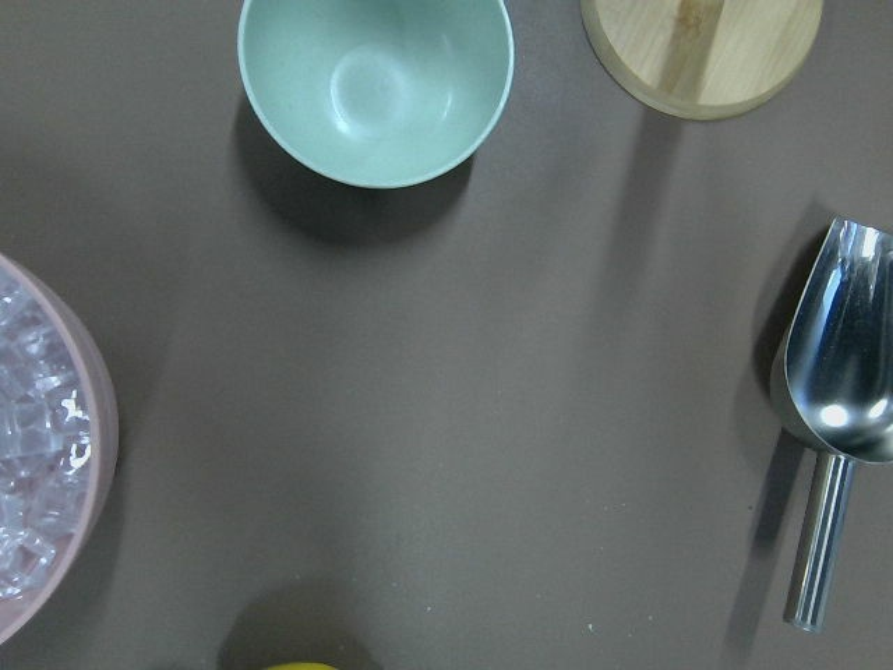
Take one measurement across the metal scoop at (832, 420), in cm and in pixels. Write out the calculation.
True size ≈ 19.5 cm
Edges: (832, 224), (832, 572)
Apparent size = 572 − 224 = 348 px
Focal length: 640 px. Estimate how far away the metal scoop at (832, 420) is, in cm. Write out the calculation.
Depth = focal length × true size / apparent size = 640 × 19.5 / 348 = 35.9 cm
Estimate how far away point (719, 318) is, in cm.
39.0
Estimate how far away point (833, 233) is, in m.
0.375
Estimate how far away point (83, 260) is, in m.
0.356
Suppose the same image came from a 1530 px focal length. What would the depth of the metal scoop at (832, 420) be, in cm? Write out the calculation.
Depth = focal length × true size / apparent size = 1530 × 19.5 / 348 = 85.7 cm
